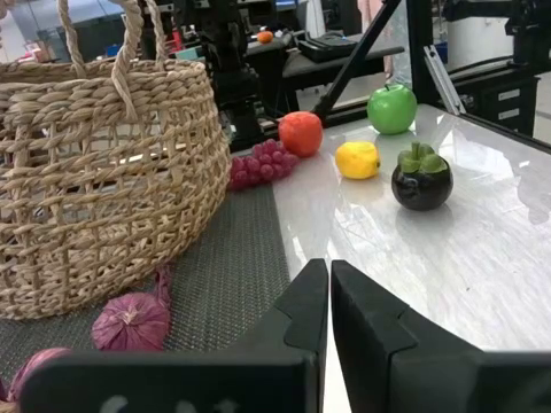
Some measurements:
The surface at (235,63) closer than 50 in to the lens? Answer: yes
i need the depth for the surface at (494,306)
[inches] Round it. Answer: 9 in
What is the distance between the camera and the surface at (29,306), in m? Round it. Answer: 0.30 m
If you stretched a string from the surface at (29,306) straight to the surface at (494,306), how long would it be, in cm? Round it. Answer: 34 cm
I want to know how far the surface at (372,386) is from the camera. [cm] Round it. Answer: 7 cm
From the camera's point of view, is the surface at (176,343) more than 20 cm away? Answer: yes
